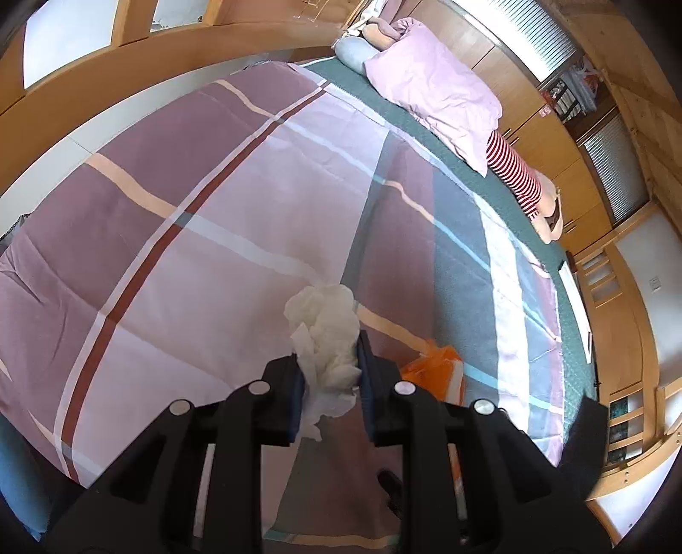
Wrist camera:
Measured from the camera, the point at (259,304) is 0.19 m away.
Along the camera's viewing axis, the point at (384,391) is 0.08 m out.
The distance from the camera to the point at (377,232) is 0.29 m.
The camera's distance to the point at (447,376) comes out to 0.16 m.
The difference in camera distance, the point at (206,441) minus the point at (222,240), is -0.13 m.
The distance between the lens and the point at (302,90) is 0.38 m.
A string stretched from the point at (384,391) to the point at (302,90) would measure 0.48 m.
